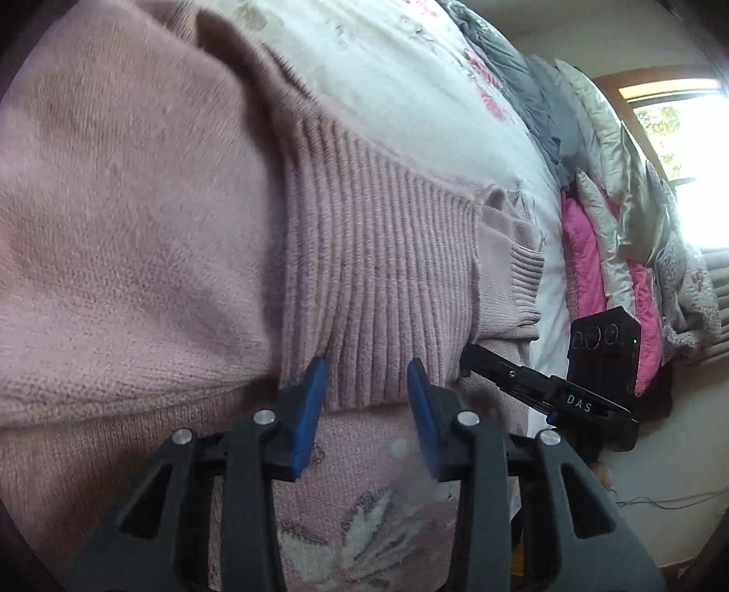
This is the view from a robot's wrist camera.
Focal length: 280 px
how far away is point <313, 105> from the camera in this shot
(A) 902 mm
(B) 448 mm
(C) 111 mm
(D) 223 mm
C
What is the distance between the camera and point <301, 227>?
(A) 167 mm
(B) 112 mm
B
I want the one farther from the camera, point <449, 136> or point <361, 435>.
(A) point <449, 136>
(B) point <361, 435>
A
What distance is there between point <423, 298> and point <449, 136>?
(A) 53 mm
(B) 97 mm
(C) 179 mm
C
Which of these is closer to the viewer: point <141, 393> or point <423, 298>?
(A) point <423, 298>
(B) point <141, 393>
B
